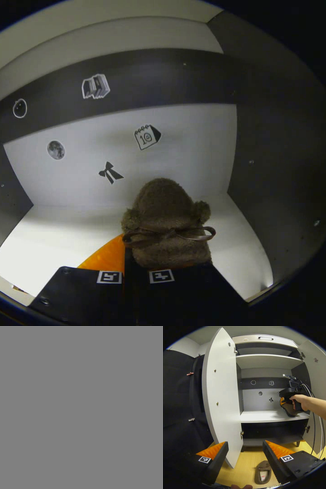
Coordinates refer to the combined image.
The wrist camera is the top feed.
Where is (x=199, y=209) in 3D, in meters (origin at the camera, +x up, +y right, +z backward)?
(-0.043, 0.031, -0.113)

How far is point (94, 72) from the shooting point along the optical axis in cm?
17.5

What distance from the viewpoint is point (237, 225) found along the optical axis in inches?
8.27

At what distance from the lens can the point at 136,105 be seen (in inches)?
8.32

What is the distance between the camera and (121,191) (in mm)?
274

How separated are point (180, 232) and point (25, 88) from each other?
1.186 feet

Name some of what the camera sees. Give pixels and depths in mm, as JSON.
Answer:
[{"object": "cabinet shelf", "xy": [60, 235], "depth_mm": 190}, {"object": "brown slipper", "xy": [166, 222], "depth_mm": 105}]

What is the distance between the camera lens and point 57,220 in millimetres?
228

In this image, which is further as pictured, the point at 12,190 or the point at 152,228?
the point at 12,190

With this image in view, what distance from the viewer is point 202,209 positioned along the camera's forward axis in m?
0.112

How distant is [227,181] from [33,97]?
1.449ft

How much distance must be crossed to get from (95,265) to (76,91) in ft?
0.877

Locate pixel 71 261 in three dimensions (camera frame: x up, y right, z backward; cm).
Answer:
(-17.5, -12.9, -13.9)

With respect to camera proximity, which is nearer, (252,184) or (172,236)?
(172,236)

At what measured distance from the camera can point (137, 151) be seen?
0.244 metres

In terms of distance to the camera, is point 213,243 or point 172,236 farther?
point 213,243

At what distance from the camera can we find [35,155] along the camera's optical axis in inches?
8.37

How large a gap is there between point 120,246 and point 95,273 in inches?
1.64
